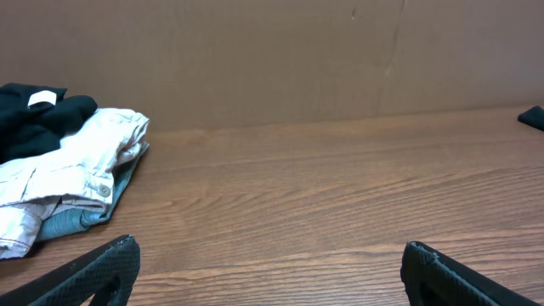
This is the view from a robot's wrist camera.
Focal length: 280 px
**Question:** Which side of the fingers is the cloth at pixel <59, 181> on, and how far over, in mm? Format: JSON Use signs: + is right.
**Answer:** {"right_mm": -239}

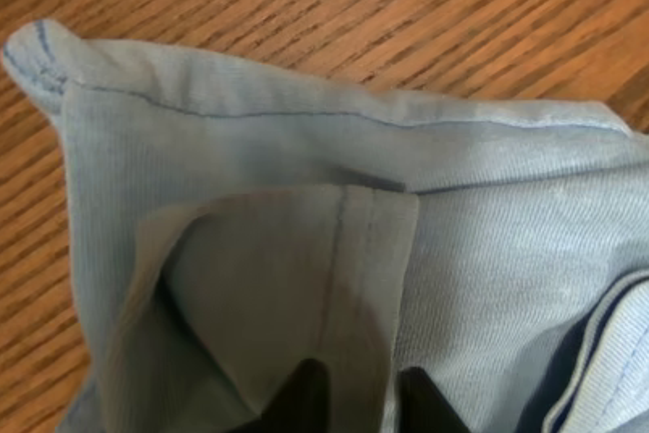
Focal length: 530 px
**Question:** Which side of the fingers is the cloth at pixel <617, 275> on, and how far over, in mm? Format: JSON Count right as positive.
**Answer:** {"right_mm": 53}

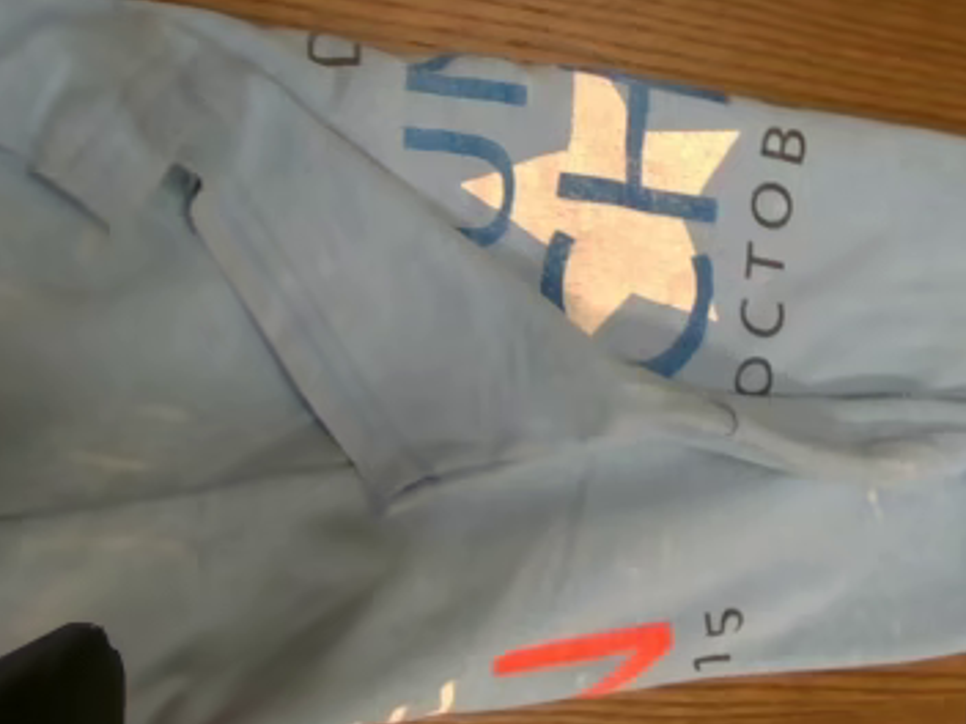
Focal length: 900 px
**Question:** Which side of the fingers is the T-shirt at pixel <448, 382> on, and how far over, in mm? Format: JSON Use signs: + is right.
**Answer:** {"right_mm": -28}

